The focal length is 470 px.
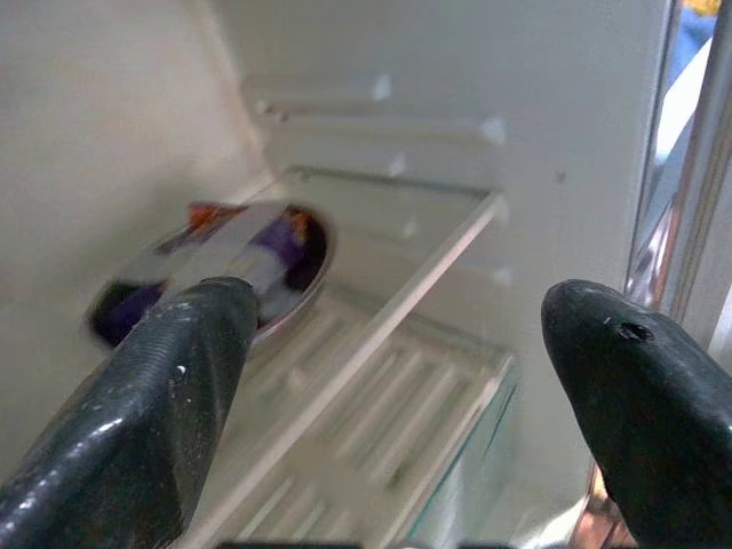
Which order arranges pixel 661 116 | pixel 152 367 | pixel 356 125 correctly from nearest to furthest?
pixel 152 367, pixel 661 116, pixel 356 125

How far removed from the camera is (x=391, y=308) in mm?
273

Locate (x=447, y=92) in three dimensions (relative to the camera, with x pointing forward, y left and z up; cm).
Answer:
(30.7, -5.1, 11.9)

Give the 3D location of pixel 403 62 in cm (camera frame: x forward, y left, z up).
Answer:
(31.2, -2.2, 14.1)

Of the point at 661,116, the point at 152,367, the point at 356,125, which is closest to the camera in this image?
the point at 152,367

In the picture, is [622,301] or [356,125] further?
[356,125]

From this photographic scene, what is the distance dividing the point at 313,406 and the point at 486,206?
185 mm

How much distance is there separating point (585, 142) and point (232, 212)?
0.24m

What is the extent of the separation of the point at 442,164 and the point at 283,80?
0.15 meters

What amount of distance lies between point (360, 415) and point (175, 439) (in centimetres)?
35.0

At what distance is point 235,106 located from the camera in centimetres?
43.3

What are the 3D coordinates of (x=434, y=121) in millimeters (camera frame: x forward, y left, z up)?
(328, -45, 106)

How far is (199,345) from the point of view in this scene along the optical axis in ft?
0.23

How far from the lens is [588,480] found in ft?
1.65

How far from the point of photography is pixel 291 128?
419 mm

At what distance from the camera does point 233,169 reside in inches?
17.70

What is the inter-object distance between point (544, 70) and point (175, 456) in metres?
0.27

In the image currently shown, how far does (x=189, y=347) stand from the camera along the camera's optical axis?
68 millimetres

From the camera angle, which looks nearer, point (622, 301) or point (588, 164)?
point (622, 301)

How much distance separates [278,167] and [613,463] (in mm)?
432

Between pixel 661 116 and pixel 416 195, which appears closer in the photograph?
pixel 661 116

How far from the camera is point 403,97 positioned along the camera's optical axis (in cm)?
33.0

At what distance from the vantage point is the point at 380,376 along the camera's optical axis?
1.398ft
